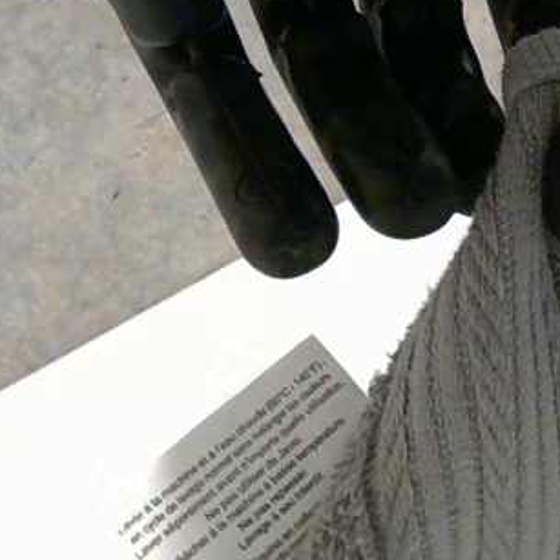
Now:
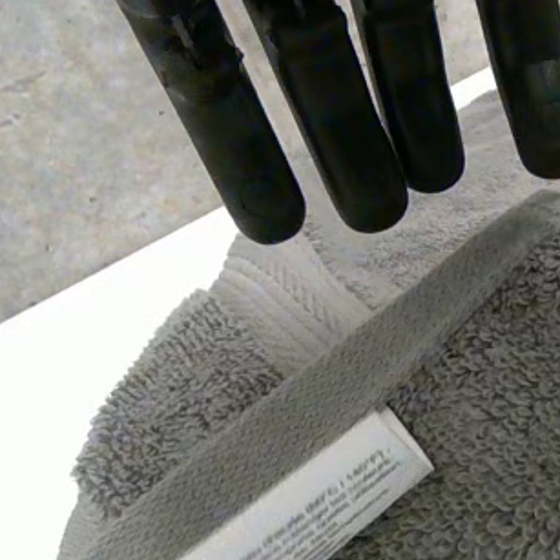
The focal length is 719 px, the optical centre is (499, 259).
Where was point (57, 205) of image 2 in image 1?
[175, 221]
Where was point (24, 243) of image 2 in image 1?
[149, 253]
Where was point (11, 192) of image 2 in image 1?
[140, 212]
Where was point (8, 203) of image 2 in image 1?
[137, 221]
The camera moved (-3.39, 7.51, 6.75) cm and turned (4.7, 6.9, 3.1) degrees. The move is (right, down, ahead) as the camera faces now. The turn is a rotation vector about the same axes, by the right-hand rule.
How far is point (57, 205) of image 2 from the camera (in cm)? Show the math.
Same point in image 1: (175, 221)
Lens distortion: small
With the camera's turn undone = (175, 221) rotated by (-4.7, -6.9, -3.1) degrees = (64, 301)
Parallax in y = 301 - 205 = 96 px
Pixels from centre = 301 - 259 = 42 px
Depth = (focal length * move down - pixels from centre * move ahead) / parallax = (719 * 7.51 - 42 * 6.75) / 96 = (5399.69 - 283.5) / 96 = 5116.19 / 96 = 53.3 cm
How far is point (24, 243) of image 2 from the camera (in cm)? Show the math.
Same point in image 1: (149, 253)
Lens distortion: too large to triangulate
Depth: about 51.6 cm
